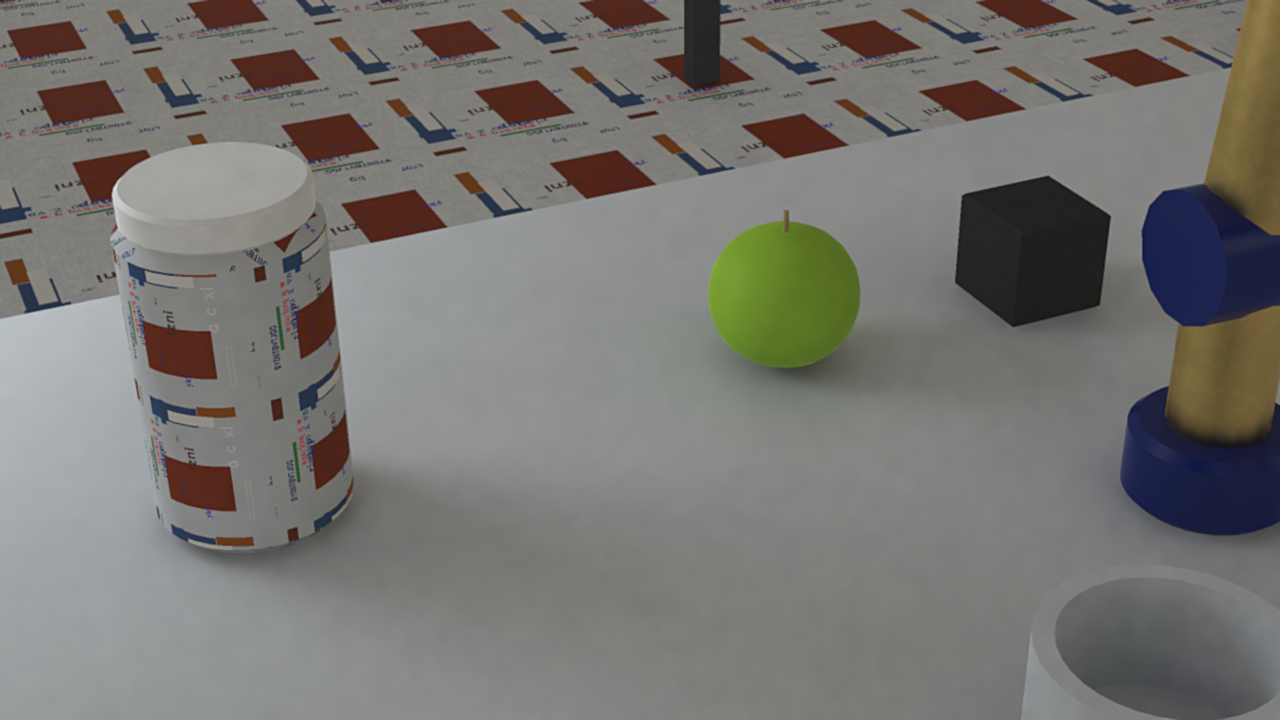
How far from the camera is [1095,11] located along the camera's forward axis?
3130 millimetres

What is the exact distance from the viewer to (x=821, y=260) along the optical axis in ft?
2.79

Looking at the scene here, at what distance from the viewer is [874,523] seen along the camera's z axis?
774 mm

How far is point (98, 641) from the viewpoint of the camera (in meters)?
0.71

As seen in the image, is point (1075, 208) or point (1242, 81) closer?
point (1242, 81)

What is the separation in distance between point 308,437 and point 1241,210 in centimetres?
36.9

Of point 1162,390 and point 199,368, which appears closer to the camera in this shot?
point 199,368

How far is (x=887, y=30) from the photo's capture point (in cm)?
306.4

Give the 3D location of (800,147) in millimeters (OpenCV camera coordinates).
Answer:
(227, -300, 2655)

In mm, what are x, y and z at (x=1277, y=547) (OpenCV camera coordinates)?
(256, 75, 756)

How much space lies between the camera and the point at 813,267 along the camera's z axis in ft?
2.79

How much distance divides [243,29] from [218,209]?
2513 mm

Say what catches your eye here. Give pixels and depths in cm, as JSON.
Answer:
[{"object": "cube", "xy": [1031, 250], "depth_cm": 89.7}]

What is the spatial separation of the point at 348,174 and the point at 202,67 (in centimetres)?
50.6

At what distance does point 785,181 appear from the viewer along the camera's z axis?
1069 millimetres

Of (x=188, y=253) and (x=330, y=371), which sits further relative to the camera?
(x=330, y=371)

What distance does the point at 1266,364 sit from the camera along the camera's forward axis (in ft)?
2.42

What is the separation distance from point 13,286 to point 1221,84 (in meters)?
1.60
